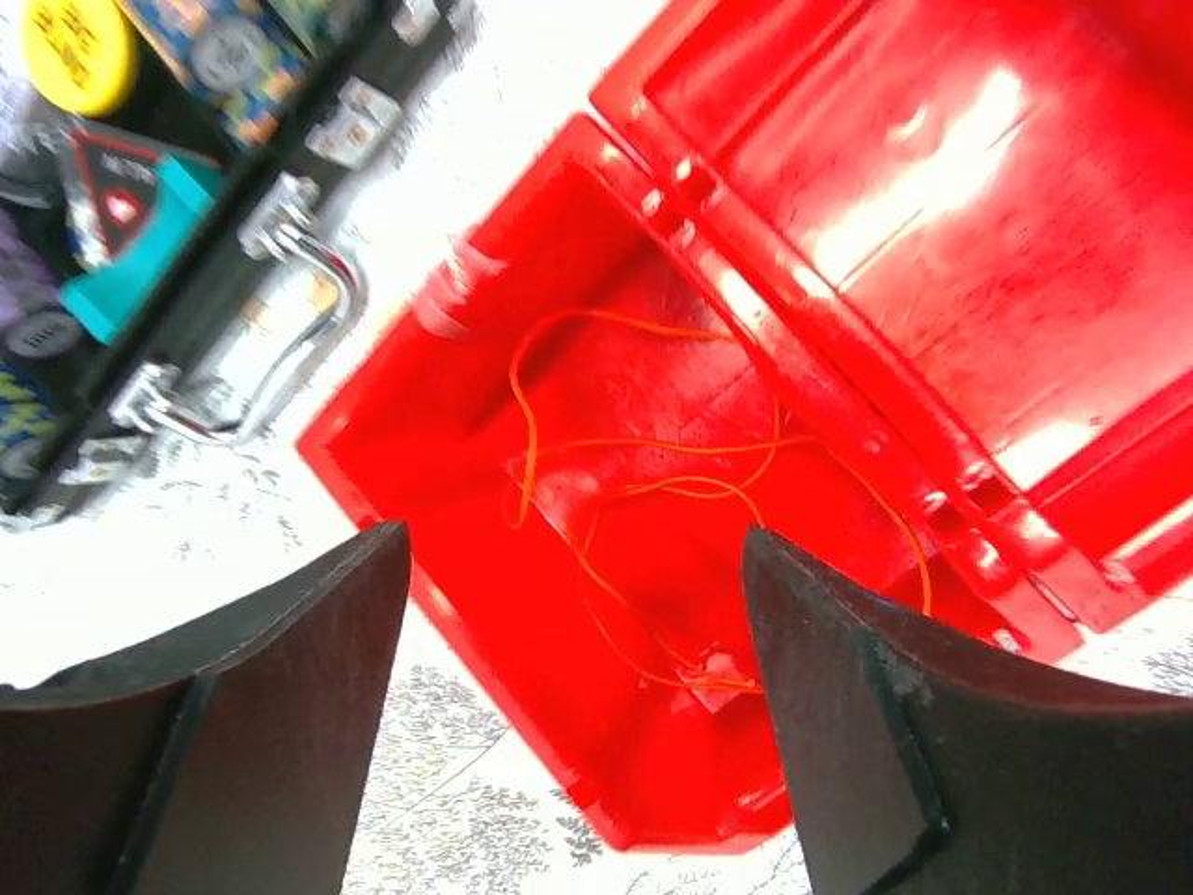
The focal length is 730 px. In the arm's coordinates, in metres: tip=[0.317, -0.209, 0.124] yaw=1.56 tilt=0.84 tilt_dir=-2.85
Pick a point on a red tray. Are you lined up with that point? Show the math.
Red tray: pixel (951, 321)
Where the gripper would land if it went straight down: (675, 482)
Error right in the image ≈ 0.081 m
Error up in the image ≈ 0.051 m
Image right, in the arm's axes = (cos(yaw), sin(yaw)) = (cos(1.56), sin(1.56)) = (0.011, 1.000)
Image up, in the arm's axes = (-sin(yaw), cos(yaw)) = (-1.000, 0.011)
Move = error right * image right + error up * image up = 0.081 * (0.011, 1.000) + 0.051 * (-1.000, 0.011) = (-0.050, 0.082) m
Target = tip + move = (0.317, -0.209) + (-0.050, 0.082) = (0.267, -0.127) m
Length of the move = sqrt((-0.050)^2 + 0.082^2) = 0.096 m
Lined up (within 0.02 m)? 0.096 >= 0.02, so no
